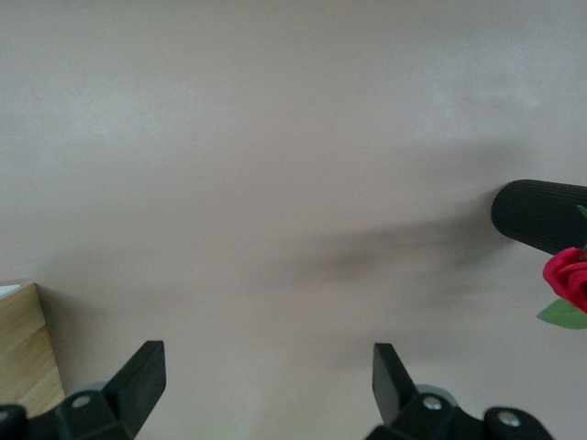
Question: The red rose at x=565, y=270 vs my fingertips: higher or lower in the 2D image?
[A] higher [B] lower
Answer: [A]

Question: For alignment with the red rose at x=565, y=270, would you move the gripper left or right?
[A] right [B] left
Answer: [A]

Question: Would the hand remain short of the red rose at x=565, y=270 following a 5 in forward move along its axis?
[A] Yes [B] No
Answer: [B]

